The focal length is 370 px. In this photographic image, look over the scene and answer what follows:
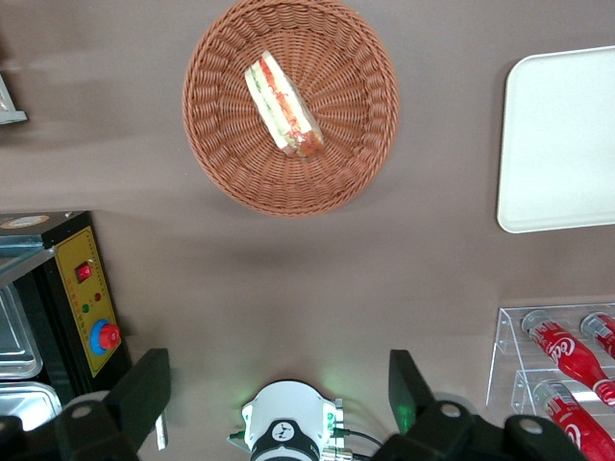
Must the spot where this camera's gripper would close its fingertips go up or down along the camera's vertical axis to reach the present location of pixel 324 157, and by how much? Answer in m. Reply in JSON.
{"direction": "up", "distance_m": 0.170}

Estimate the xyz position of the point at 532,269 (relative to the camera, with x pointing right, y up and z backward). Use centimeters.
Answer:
(38.6, -5.9, -64.2)

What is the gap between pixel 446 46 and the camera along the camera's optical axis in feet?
1.708

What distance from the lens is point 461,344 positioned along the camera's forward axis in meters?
0.700

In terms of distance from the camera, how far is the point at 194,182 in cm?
59.7

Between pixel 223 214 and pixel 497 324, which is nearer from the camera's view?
pixel 223 214

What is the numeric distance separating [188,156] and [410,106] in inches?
13.65

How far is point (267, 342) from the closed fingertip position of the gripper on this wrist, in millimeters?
567

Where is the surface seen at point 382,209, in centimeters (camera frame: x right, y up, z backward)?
(11.9, 4.2, -60.8)

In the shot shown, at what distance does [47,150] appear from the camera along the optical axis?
1.907ft

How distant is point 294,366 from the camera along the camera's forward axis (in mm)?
724

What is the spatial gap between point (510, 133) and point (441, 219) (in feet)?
0.537

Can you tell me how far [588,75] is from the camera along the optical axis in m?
0.530

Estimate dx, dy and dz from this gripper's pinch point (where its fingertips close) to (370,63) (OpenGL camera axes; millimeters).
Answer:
(92, 281, -330)

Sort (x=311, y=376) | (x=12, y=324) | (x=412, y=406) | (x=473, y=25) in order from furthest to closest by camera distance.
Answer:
(x=311, y=376), (x=12, y=324), (x=473, y=25), (x=412, y=406)

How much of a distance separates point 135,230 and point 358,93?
0.425m

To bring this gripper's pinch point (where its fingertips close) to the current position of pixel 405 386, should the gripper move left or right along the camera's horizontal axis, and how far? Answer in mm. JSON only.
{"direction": "right", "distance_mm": 43}

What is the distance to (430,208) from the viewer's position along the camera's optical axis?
0.606 meters

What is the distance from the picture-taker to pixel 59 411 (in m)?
0.601

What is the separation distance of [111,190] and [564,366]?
76.9 centimetres

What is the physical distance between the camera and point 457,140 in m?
0.567

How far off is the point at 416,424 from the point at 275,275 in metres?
0.563

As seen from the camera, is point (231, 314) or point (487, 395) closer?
point (231, 314)

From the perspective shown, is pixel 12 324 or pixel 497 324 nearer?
pixel 12 324

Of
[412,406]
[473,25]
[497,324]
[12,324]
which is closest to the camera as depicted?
[412,406]

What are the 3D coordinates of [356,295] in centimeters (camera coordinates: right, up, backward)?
(8.4, -10.7, -66.6)

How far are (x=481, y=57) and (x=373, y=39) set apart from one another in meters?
0.174
